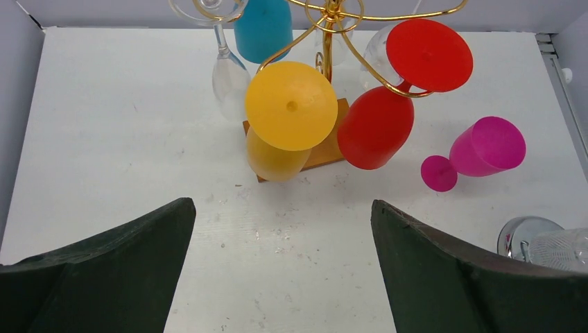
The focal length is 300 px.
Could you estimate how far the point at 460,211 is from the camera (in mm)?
571

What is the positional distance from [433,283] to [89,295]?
0.090 m

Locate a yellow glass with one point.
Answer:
(292, 105)

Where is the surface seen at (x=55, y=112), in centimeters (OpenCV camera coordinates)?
(-45.5, -11.2, 56.8)

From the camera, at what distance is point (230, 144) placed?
577mm

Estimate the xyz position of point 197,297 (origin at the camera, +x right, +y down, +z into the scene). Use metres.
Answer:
(-0.157, 0.210, 0.495)

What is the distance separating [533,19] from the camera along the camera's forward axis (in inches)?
27.16

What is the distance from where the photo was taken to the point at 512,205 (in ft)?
1.913

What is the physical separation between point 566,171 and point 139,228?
0.805m

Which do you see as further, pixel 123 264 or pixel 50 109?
pixel 50 109

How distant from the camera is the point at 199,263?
1.676 ft

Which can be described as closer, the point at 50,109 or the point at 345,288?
the point at 345,288

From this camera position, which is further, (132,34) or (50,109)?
(132,34)

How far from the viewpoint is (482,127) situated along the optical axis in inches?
18.24

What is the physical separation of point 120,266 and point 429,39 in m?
0.275

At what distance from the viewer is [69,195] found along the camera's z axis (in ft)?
1.728

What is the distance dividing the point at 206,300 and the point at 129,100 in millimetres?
406

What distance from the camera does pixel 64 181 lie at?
0.533 metres
